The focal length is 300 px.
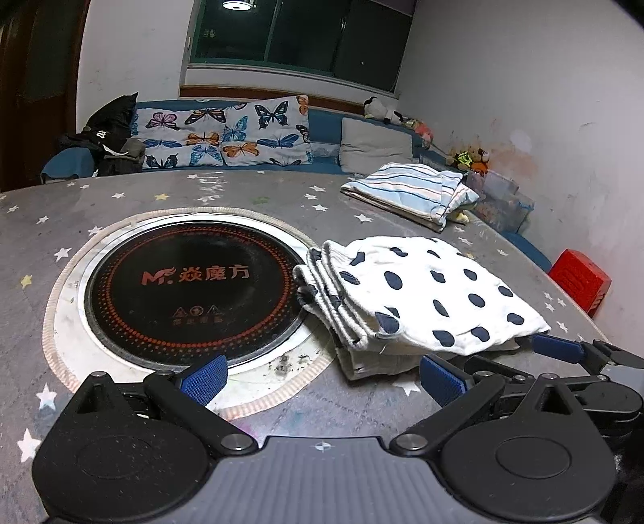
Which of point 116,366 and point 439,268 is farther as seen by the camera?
point 439,268

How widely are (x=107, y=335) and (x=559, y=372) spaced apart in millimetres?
471

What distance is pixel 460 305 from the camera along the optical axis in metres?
0.28

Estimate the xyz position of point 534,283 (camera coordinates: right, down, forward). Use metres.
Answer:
(0.371, -0.001, 0.436)

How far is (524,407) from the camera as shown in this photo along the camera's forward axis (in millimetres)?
66

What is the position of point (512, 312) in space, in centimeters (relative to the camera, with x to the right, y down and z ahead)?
(21.3, 3.1, 29.0)

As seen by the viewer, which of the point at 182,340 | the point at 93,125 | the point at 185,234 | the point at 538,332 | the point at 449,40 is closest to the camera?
the point at 182,340

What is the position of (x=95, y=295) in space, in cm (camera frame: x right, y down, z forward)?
(-22.0, 1.1, 23.0)

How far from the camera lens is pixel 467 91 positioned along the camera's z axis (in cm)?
183.9

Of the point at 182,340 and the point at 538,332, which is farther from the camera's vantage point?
the point at 538,332

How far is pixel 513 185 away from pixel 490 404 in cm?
197.7

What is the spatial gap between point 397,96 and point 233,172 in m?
2.87

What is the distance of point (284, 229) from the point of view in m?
0.39

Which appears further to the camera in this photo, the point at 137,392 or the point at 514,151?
the point at 514,151

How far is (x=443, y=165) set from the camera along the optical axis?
199.1cm

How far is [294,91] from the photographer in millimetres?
2213

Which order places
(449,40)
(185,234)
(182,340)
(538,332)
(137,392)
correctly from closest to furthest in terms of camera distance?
(137,392)
(182,340)
(538,332)
(185,234)
(449,40)

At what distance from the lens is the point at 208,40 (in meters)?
1.80

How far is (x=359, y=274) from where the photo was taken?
0.26 meters

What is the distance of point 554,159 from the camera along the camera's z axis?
4.366 ft

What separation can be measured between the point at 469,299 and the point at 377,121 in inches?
86.58

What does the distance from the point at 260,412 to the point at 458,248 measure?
0.42m

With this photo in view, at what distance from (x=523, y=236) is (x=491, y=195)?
36.9cm
